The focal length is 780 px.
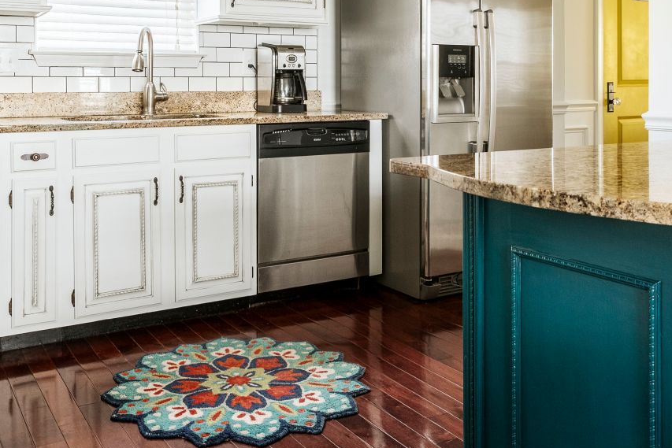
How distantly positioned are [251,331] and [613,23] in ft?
9.40

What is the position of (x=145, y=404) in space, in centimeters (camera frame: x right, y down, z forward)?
(-65, 60, 272)

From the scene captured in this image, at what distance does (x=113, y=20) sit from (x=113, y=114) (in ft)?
1.60

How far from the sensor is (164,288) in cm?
352

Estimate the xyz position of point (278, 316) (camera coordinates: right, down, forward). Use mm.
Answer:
(-273, 421, 3747)

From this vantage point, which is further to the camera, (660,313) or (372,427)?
(372,427)

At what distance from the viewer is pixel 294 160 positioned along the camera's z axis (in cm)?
380

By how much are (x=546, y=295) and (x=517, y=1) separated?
2827mm

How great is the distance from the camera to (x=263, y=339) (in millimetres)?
3378

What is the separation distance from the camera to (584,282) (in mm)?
1445

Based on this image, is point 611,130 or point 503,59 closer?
point 503,59

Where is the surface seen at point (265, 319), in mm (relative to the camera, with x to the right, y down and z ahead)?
(-333, 427, 3705)

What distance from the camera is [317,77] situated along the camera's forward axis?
4445mm

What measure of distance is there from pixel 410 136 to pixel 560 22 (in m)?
1.19

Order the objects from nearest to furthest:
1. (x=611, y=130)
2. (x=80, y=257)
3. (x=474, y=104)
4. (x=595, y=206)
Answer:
(x=595, y=206)
(x=80, y=257)
(x=474, y=104)
(x=611, y=130)

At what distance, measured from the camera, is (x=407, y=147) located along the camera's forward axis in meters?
3.95

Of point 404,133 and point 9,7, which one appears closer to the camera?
point 9,7

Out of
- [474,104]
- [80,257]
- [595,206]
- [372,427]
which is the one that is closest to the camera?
[595,206]

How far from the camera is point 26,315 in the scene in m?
3.22

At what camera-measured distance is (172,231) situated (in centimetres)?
351

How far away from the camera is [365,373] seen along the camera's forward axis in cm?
302

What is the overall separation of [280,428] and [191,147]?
57.2 inches

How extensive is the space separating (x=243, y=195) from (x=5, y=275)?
3.60ft
